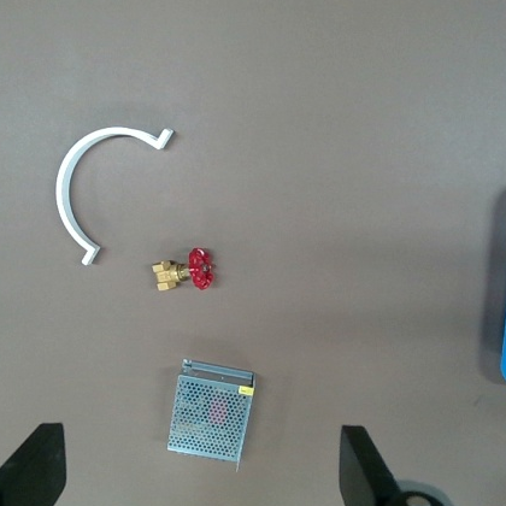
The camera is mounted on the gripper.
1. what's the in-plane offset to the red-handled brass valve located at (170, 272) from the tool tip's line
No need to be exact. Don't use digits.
seven centimetres left, three centimetres up
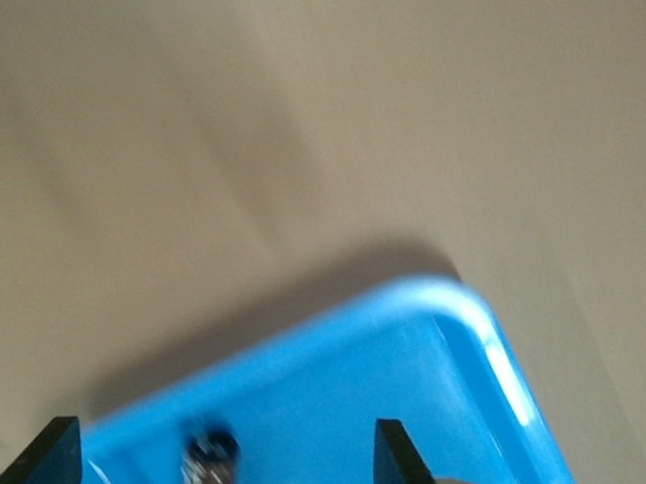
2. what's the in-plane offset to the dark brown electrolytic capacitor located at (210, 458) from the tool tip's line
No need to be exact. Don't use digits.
two centimetres left, six centimetres down
